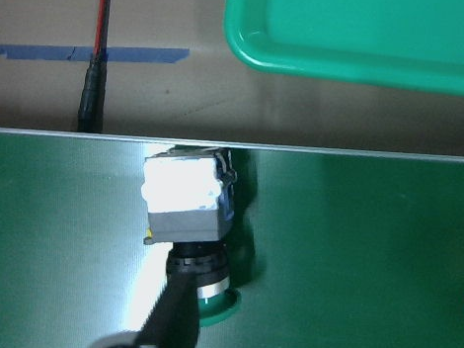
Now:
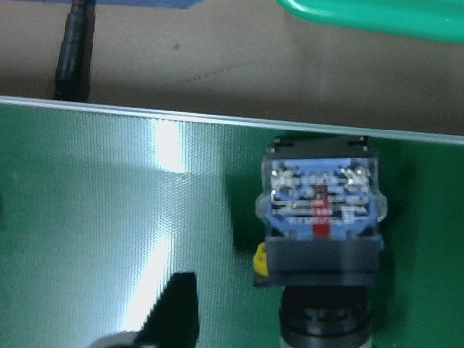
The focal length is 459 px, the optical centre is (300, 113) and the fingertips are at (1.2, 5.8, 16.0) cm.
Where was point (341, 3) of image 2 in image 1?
[283, 57]
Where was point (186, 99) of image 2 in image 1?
[175, 129]
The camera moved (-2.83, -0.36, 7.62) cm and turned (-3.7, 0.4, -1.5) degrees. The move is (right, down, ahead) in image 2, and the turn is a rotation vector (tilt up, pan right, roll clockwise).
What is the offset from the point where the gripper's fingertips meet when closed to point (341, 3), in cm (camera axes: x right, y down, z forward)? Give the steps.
Match in image 1: (283, 57)
Lens distortion: small
Without the rotation = (283, 57) rotated by (3.7, -0.4, 1.5) degrees = (281, 26)
Shift in x = 281 - 341 = -60 px
Pixels from centre = 281 - 300 = -19 px
Depth = (focal length × move right - pixels from centre × move ahead) / shift = (459 × (-2.83) - (-19) × 7.62) / (-60) = (-1298.97 - (-144.78)) / (-60) = -1154.19 / (-60) = 19.2 cm
Right of the camera = (x - centre x) × depth / focal length = (341 - 300) × 19.2 / 459 = 1.7 cm
Down from the camera = (y - centre y) × depth / focal length = (3 - 113) × 19.2 / 459 = -4.6 cm
Offset = (right, down, depth) - fingertips = (1.7, -4.6, 19.2) - (1.2, 5.8, 16.0) = (0.5, -10.4, 3.2) cm
Would the fingertips close on that exact spot? no
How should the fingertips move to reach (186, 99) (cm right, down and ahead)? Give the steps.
Match in image 1: (175, 129)
Lens distortion: small
Without the rotation = (175, 129) rotated by (3.7, -0.4, 1.5) degrees = (172, 96)
Shift in x = 172 - 186 = -14 px
Pixels from centre = 172 - 300 = -128 px
Depth = (focal length × move right - pixels from centre × move ahead) / shift = (459 × (-2.83) - (-128) × 7.62) / (-14) = (-1298.97 - (-975.36)) / (-14) = -323.61 / (-14) = 23.1 cm
Right of the camera = (x - centre x) × depth / focal length = (186 - 300) × 23.1 / 459 = -5.7 cm
Down from the camera = (y - centre y) × depth / focal length = (99 - 113) × 23.1 / 459 = -0.7 cm
Offset = (right, down, depth) - fingertips = (-5.7, -0.7, 23.1) - (1.2, 5.8, 16.0) = (-6.9, -6.5, 7.1) cm
Would the fingertips close on that exact spot? no
